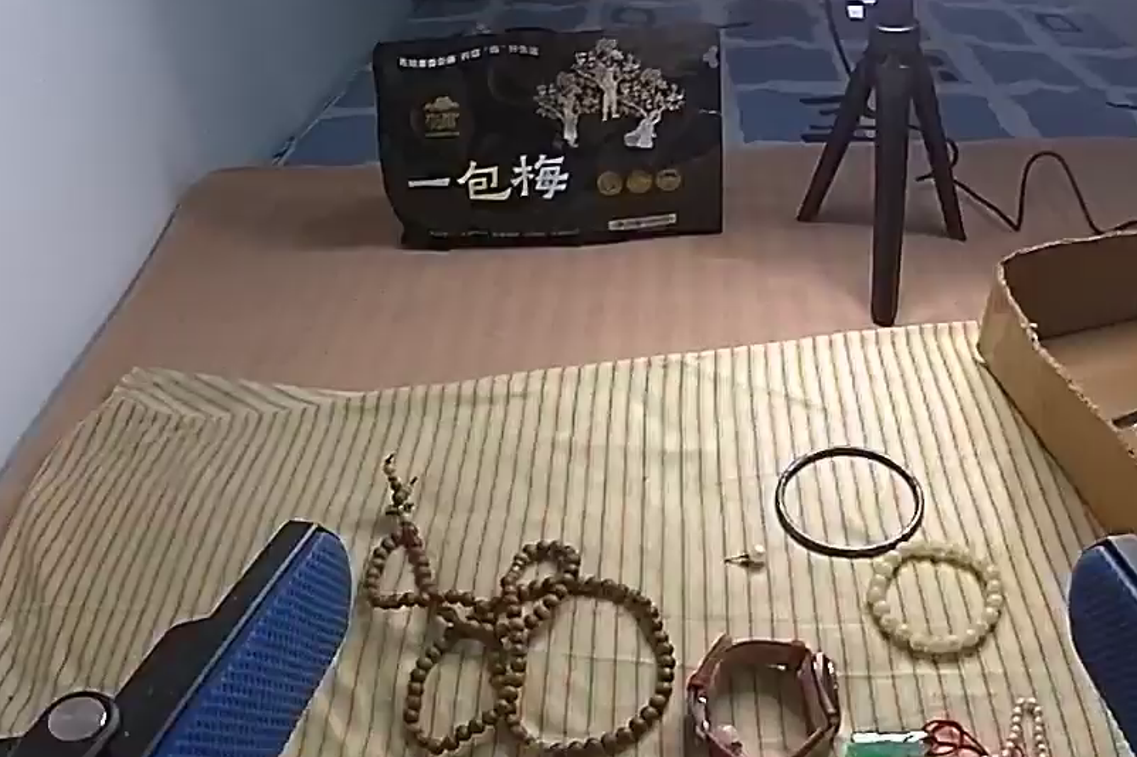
Hooking the brown leather watch and towing it rightward across the picture would take it which way, away from the centre or toward the centre? Return JSON.
Answer: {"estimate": "away from the centre"}
Which vertical rule-of-thirds line is the brown leather watch farther from: right or left? Return JSON.
Answer: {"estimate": "left"}
